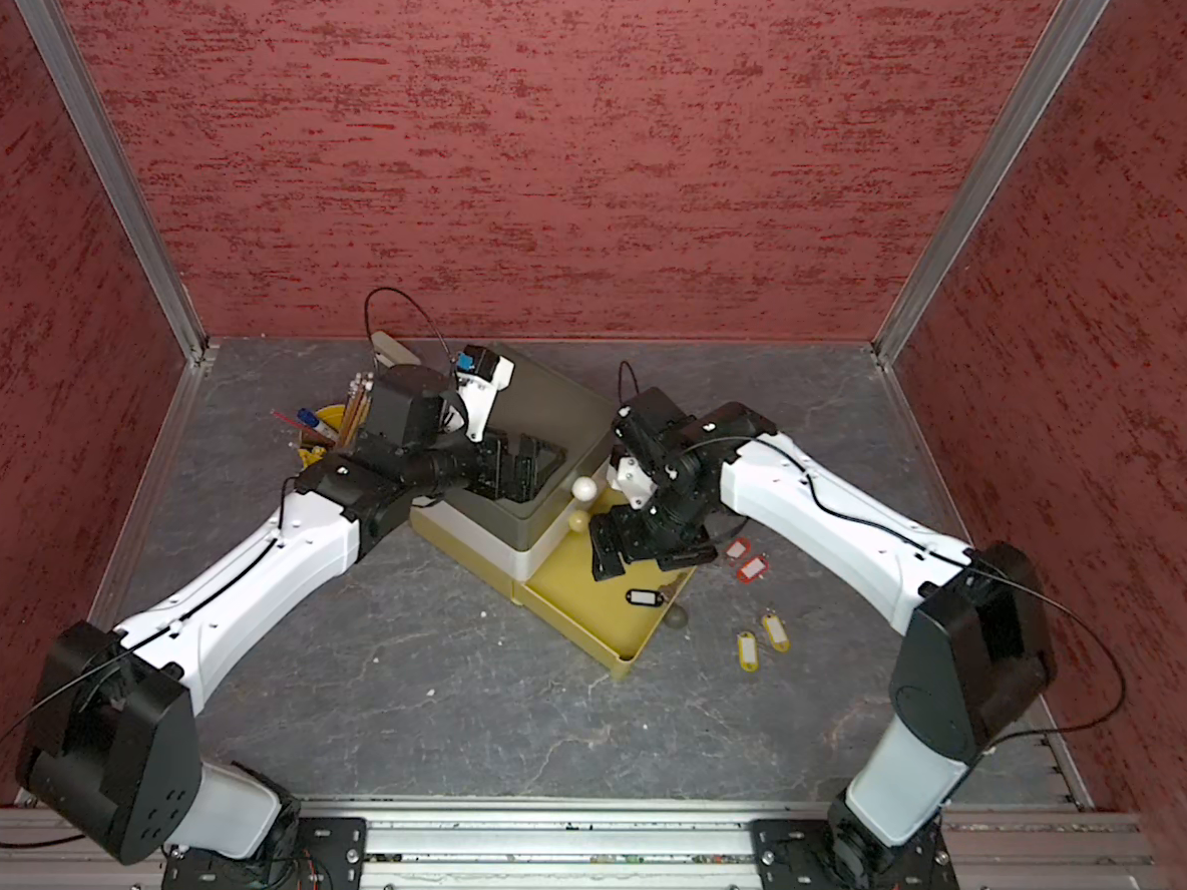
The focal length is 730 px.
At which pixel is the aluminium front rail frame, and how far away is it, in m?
(443, 882), 0.744 m
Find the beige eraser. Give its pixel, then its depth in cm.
(383, 347), 118.4 cm
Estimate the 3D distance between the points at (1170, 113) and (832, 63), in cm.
34.2
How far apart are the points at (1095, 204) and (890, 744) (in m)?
0.684
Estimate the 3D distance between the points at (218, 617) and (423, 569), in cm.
50.5
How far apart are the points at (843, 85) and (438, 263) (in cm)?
60.8
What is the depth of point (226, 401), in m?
1.158
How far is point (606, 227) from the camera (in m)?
1.094
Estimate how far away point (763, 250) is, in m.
1.129
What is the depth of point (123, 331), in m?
1.058
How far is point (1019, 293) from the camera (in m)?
0.967
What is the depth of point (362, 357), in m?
1.208
